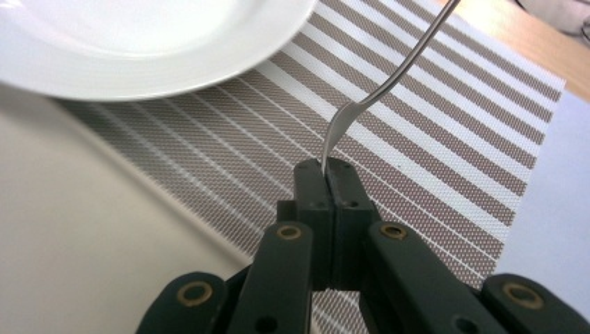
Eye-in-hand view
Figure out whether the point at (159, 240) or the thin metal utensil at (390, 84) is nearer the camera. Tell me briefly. The point at (159, 240), I think.
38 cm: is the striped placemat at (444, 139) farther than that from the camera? no
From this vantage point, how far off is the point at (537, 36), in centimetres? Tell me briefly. The depth is 24.5 cm.
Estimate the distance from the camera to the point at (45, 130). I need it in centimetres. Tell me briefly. 14.5 cm, roughly.
